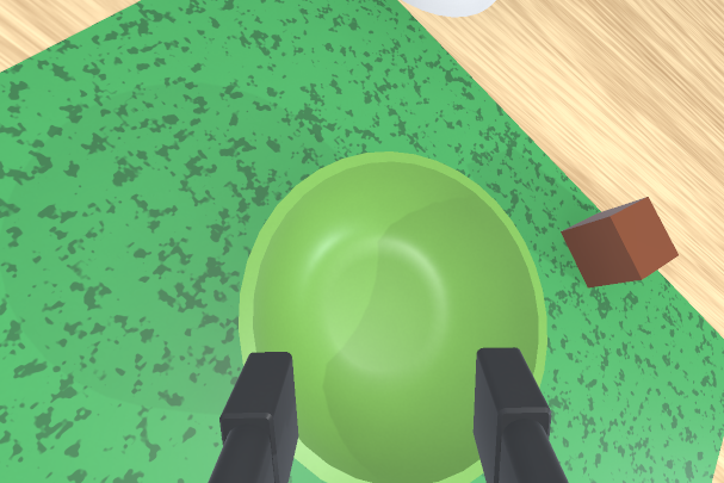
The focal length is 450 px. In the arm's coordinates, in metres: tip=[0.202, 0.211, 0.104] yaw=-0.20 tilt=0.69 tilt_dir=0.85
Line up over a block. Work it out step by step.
Block: at (620, 245)
Where the gripper would land if lowered vertically: (325, 380)
Error right in the image ≈ 0.098 m
Error up in the image ≈ 0.040 m
Image right, in the arm's axes = (cos(yaw), sin(yaw)) = (cos(-0.20), sin(-0.20)) = (0.980, -0.199)
Image up, in the arm's axes = (-sin(yaw), cos(yaw)) = (0.199, 0.980)
Move = error right × image right + error up × image up = 0.098 × (0.980, -0.199) + 0.040 × (0.199, 0.980) = (0.104, 0.020) m
New position = tip + move = (0.202, 0.211) + (0.104, 0.020) = (0.306, 0.231) m
Length of the move = √(0.104² + 0.020²) = 0.106 m
Lined up before moving (within 0.02 m)? 0.106 ≥ 0.02, so no
